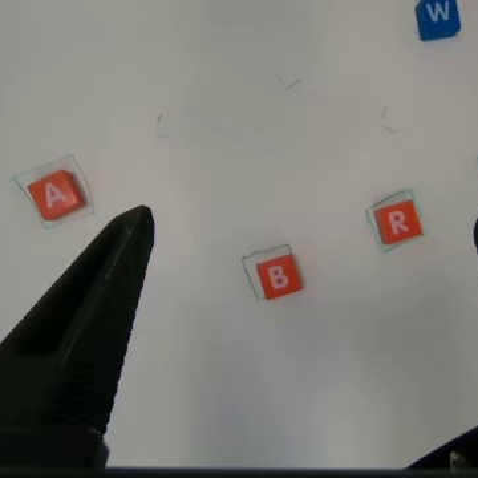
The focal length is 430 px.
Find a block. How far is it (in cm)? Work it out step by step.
Location: (53, 191)
Opposite edges: (36, 205), (77, 186)
Apparent size = √((77 - 36)² + (205 - 186)²) = 45 px
Real size ≈ 3.3 cm
Distance from the camera = focal length × real size / apparent size = 430 × 3.3 / 45 = 31.5 cm
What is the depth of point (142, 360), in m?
0.34
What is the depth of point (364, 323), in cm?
35.2
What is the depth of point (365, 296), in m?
0.35
